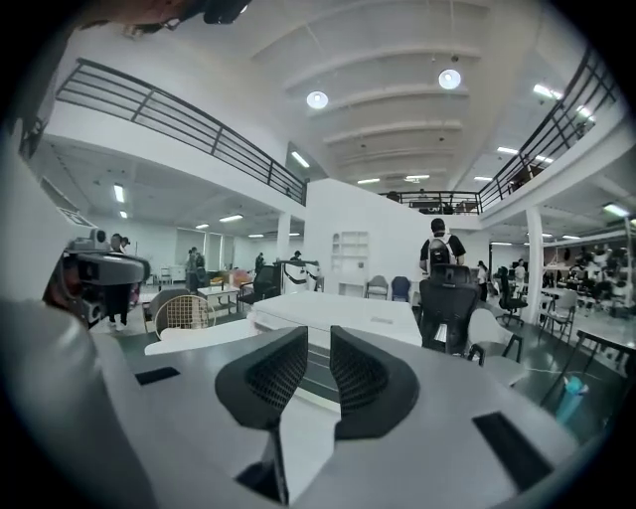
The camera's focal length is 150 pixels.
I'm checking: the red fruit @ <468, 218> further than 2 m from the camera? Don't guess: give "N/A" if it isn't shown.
N/A
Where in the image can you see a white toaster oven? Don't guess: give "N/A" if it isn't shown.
N/A
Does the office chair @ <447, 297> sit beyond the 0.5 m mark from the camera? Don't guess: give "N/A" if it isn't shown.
Yes
